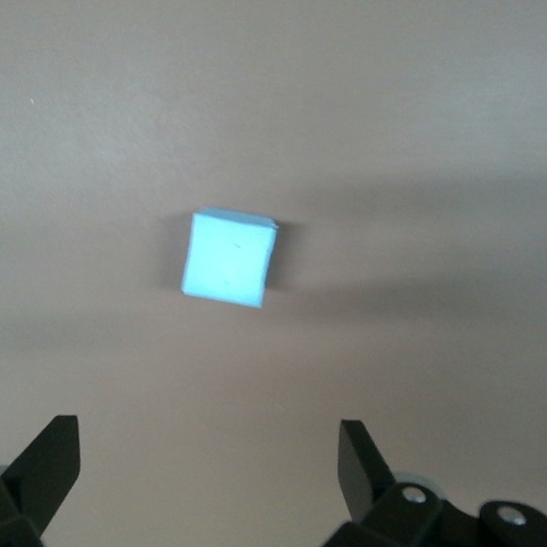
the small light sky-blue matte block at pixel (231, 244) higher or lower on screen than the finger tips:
higher
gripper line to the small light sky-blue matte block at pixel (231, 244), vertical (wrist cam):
up: 73 mm
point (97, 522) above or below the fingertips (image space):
below
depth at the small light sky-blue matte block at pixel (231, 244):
323 mm
